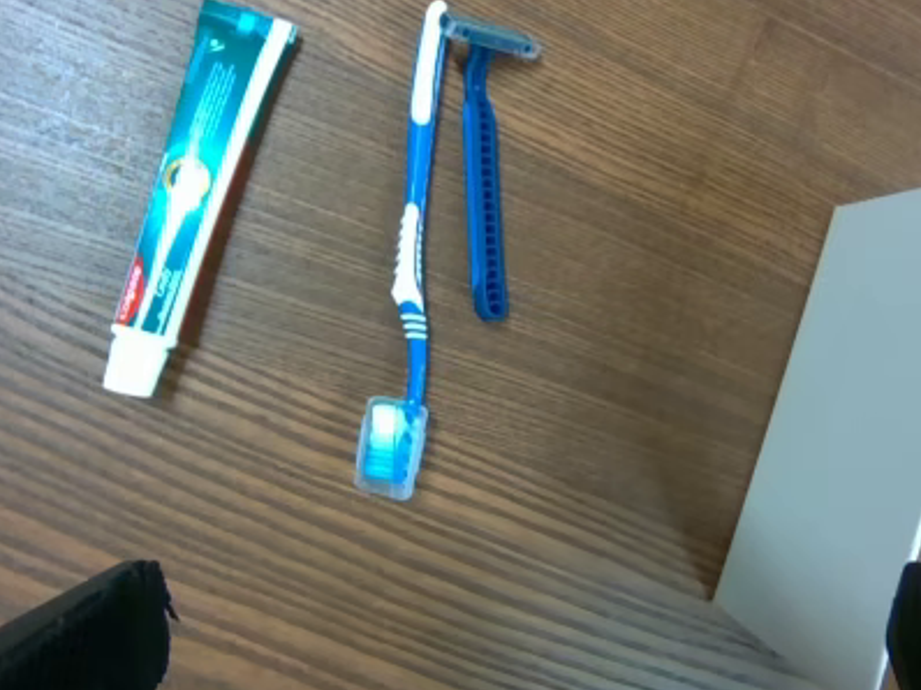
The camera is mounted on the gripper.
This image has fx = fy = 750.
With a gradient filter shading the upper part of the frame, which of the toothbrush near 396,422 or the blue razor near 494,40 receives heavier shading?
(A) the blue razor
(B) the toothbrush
(A) the blue razor

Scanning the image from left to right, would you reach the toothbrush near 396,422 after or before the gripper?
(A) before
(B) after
(A) before

